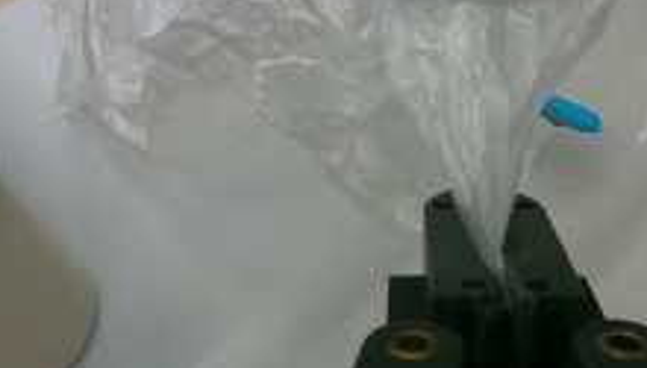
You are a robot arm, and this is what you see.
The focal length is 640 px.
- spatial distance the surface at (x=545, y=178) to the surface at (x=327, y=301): 9.2 centimeters
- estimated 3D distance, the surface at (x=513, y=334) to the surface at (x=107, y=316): 19.4 centimeters
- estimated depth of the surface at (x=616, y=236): 20.7 centimeters
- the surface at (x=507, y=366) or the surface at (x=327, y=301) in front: The surface at (x=507, y=366)
